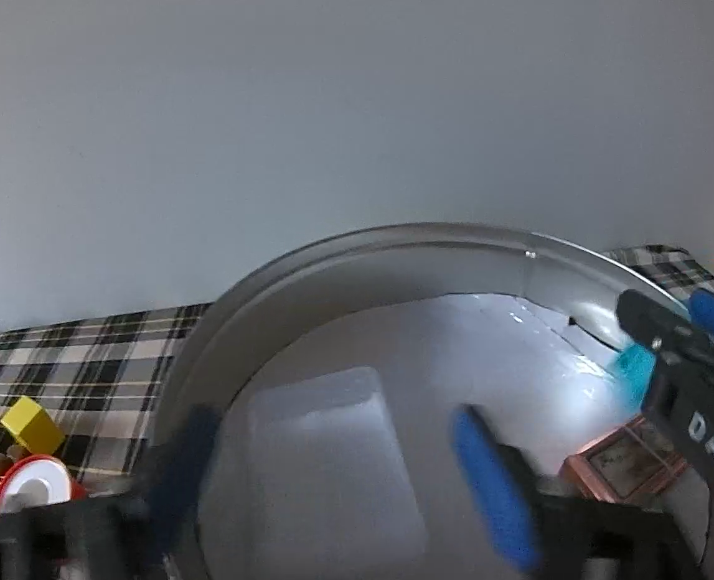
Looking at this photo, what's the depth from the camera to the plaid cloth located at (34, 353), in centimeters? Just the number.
23

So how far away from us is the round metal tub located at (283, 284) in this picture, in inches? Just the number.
8

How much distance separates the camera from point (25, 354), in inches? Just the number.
9

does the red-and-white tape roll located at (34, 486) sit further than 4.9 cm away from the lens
yes

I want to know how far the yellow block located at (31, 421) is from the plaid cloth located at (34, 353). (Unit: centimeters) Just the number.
13

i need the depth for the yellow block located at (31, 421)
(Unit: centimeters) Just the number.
14

